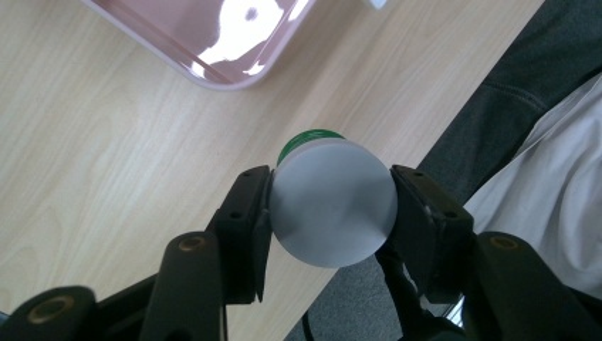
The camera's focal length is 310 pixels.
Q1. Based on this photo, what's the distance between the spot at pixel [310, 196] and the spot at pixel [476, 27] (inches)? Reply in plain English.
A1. Estimated: 10.8 inches.

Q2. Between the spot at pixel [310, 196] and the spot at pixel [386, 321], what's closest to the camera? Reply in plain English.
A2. I'd say the spot at pixel [310, 196].

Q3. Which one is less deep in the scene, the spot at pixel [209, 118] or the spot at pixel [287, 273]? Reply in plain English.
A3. Pretty sure it's the spot at pixel [209, 118].

